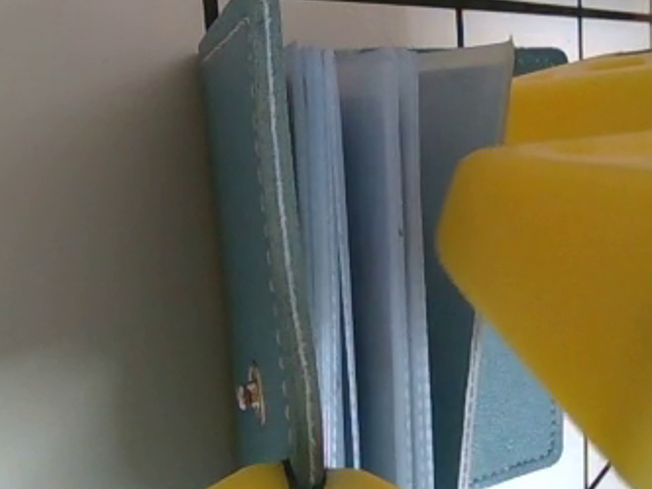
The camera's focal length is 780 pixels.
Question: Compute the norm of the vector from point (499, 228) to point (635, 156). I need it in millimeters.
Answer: Approx. 17 mm

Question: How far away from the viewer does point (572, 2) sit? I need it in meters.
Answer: Approx. 0.290 m

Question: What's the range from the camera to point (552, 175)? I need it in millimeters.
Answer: Approx. 85 mm

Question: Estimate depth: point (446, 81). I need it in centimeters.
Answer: Approx. 13.3 cm

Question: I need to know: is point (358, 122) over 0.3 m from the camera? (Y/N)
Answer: N

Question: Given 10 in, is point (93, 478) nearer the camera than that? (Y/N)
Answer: Y

